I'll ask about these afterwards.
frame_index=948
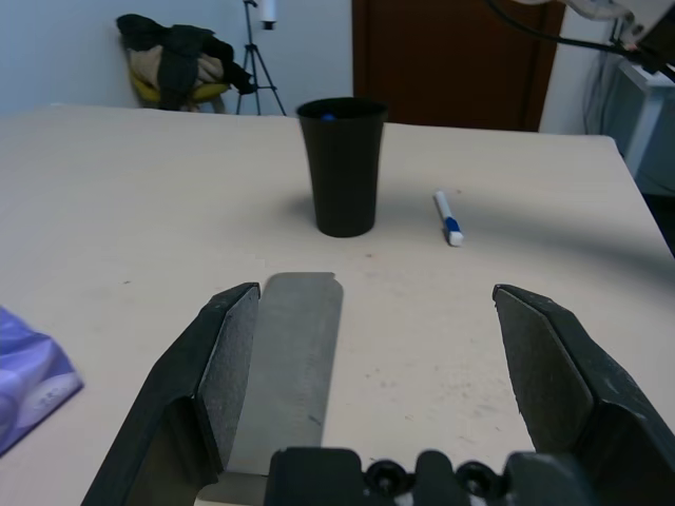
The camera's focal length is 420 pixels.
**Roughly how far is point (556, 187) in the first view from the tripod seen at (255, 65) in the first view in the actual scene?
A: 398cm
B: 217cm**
B: 217cm

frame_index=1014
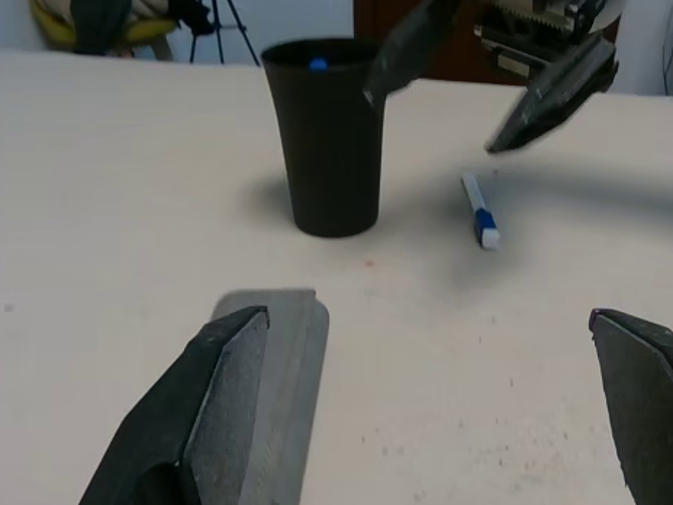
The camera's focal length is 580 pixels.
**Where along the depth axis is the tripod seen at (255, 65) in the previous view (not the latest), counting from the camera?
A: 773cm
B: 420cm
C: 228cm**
C: 228cm

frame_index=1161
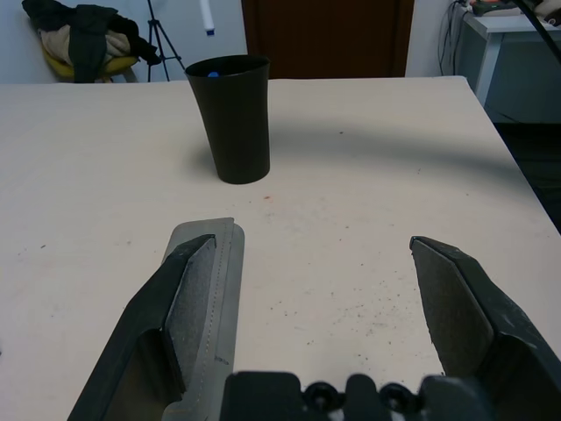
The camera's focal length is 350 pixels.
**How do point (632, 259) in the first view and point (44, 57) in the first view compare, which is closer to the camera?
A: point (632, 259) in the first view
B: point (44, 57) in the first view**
A: point (632, 259) in the first view

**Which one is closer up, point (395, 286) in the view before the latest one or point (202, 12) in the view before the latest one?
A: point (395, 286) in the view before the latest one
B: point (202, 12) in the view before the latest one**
A: point (395, 286) in the view before the latest one

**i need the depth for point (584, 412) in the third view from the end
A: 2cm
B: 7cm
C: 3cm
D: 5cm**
B: 7cm

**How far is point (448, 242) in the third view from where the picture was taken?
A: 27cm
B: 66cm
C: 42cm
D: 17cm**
A: 27cm

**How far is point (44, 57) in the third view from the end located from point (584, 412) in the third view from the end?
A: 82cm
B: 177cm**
B: 177cm

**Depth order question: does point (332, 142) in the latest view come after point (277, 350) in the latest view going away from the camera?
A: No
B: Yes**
B: Yes

